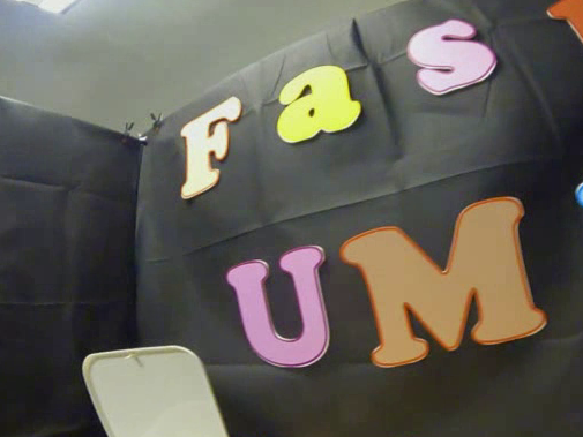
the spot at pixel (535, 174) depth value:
585 mm.
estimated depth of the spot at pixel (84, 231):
1132 mm.
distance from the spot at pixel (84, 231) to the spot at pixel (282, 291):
735 mm.
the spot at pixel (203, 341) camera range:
969 mm.
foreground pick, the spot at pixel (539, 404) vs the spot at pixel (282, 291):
The spot at pixel (539, 404).
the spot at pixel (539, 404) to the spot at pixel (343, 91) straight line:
888 mm.
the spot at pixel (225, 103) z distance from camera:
1161 mm.
